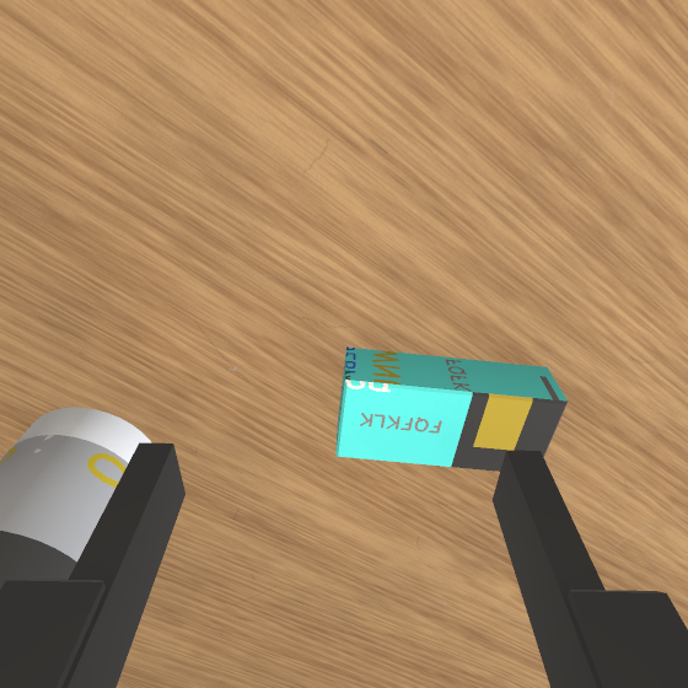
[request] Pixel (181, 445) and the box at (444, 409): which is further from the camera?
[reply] pixel (181, 445)
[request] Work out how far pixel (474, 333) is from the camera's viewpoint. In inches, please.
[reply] 6.1
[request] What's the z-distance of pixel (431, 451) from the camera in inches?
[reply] 6.1
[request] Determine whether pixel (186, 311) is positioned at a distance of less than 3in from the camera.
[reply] Nope
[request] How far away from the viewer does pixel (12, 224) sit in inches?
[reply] 5.5
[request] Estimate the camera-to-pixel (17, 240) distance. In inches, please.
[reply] 5.6
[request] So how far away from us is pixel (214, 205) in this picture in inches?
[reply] 5.3
